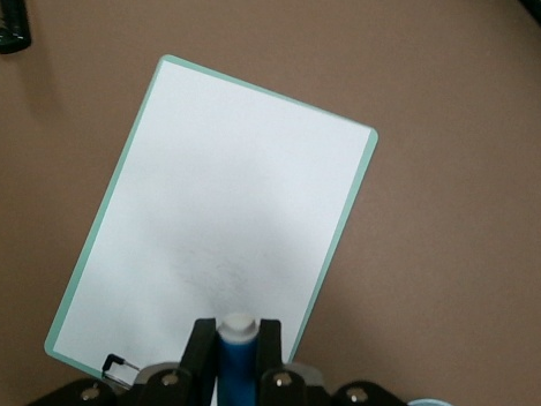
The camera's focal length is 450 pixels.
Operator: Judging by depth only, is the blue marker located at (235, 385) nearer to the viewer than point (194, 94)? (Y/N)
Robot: Y
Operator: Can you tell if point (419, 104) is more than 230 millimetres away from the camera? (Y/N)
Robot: Y
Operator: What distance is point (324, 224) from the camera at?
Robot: ~410 millimetres
